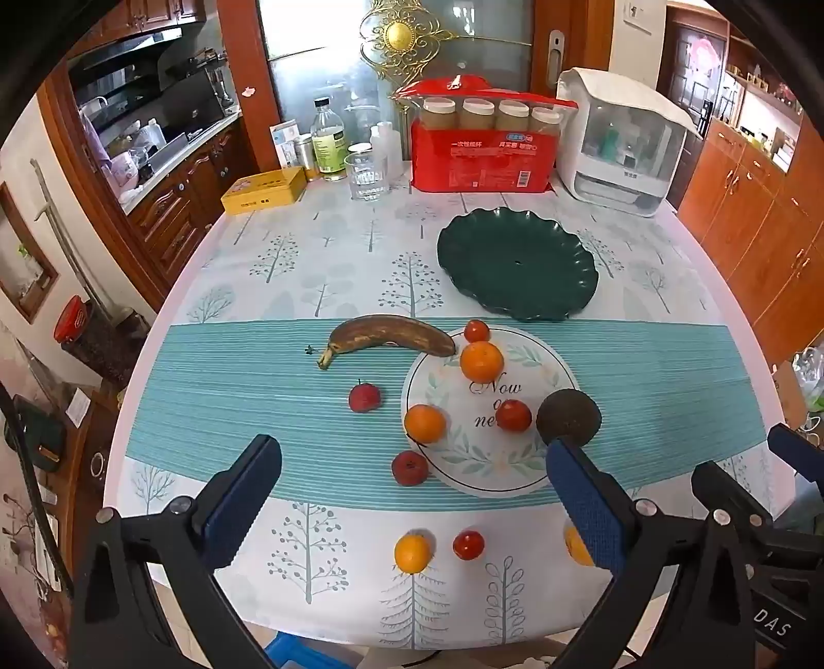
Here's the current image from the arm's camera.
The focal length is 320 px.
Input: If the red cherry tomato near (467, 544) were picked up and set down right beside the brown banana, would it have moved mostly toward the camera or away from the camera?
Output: away from the camera
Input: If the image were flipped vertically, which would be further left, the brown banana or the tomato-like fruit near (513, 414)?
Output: the brown banana
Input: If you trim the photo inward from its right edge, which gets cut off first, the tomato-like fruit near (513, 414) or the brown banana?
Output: the tomato-like fruit
